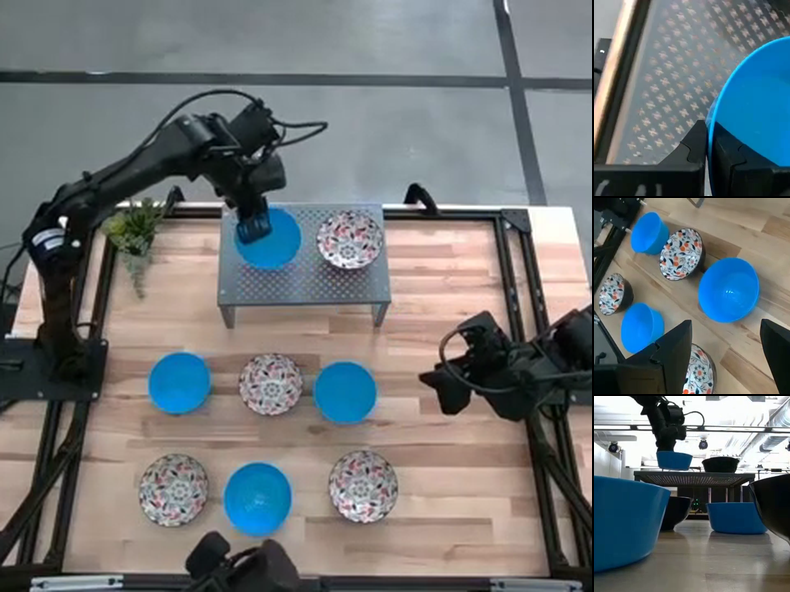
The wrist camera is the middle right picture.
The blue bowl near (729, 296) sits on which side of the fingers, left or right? right
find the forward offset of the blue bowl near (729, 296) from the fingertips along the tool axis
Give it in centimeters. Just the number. 24
